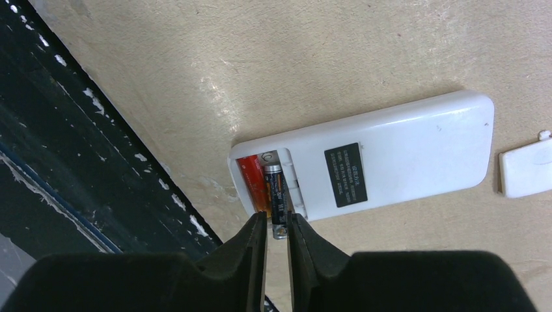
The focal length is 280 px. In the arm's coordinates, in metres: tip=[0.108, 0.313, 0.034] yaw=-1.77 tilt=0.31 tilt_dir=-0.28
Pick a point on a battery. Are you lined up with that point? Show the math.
Battery: at (275, 179)
Going straight down, the gripper lands at: (277, 207)
Gap right in the image ≈ -0.001 m
Gap up in the image ≈ 0.015 m
Image right, in the arm's axes = (cos(yaw), sin(yaw)) = (cos(-1.77), sin(-1.77)) = (-0.198, -0.980)
Image up, in the arm's axes = (-sin(yaw), cos(yaw)) = (0.980, -0.198)
Move = gap right × image right + gap up × image up = -0.001 × (-0.198, -0.980) + 0.015 × (0.980, -0.198) = (0.015, -0.002) m
Goal = tip + move = (0.108, 0.313) + (0.015, -0.002) = (0.123, 0.311) m
Distance to move = √(0.015² + (-0.002)²) = 0.015 m
Lined up (within 0.02 m)? 0.015 < 0.02, so yes
